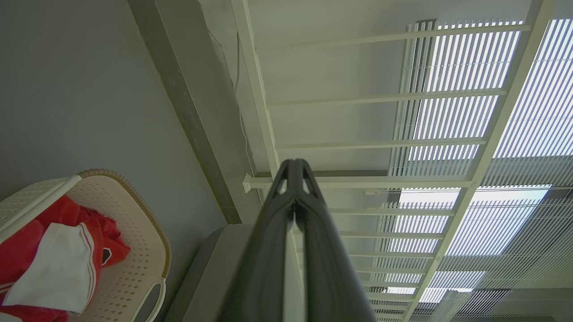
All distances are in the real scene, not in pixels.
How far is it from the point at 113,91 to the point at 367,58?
2.859 feet

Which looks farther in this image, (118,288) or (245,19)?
(245,19)

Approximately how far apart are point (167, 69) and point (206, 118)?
0.608ft

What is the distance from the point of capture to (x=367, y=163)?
1.163 metres

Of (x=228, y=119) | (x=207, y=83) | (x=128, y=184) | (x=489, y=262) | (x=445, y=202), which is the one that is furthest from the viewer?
(x=489, y=262)

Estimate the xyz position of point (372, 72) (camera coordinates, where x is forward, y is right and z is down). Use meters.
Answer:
(0.918, 0.367, -0.344)

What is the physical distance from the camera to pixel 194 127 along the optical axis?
72.3 centimetres

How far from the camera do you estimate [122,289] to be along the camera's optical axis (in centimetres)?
41.2

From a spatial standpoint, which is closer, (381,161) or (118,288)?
(118,288)

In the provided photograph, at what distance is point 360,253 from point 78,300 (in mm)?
1319

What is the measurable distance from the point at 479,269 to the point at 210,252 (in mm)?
1827

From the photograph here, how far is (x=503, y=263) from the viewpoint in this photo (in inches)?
54.14

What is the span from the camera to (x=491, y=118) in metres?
0.768

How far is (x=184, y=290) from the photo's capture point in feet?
2.009

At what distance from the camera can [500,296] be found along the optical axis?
5.238ft

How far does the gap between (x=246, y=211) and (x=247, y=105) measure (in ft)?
1.689

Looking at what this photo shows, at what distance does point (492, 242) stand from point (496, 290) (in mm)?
672

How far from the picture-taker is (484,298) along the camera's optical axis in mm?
1622

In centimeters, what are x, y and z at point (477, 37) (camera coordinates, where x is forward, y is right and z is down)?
(72.7, 67.2, -40.8)

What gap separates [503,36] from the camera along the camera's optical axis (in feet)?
2.265

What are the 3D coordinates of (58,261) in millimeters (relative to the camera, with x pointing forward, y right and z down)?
(315, -352, 168)

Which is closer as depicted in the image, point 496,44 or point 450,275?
point 496,44

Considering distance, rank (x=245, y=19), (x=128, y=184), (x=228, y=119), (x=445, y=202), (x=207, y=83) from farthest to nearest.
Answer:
(x=445, y=202) → (x=228, y=119) → (x=207, y=83) → (x=245, y=19) → (x=128, y=184)
